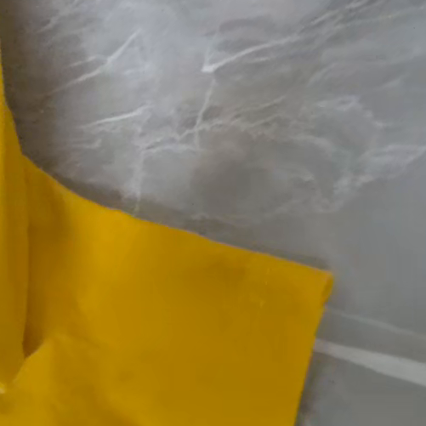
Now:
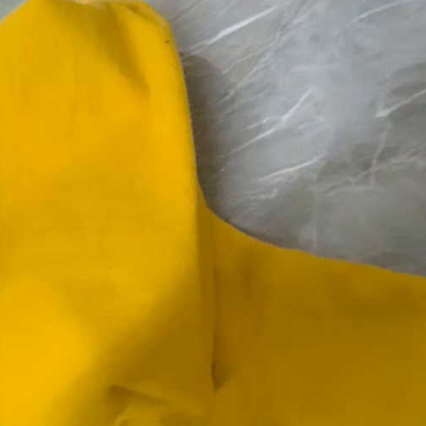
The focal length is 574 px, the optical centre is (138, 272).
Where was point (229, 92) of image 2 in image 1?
[50, 19]
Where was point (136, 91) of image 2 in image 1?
out of view
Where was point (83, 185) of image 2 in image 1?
out of view
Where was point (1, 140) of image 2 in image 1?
out of view
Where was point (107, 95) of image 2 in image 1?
out of view
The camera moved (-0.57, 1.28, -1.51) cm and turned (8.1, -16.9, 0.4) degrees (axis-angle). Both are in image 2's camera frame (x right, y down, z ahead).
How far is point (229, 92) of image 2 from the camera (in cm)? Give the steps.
Match in image 1: (50, 19)
Lens distortion: small, but non-square pixels can throw off triangulation
Depth by eye ~ 22.2 cm
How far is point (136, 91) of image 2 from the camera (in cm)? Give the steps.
Match in image 1: out of view, so can't triangulate
Depth by eye ~ 20.0 cm
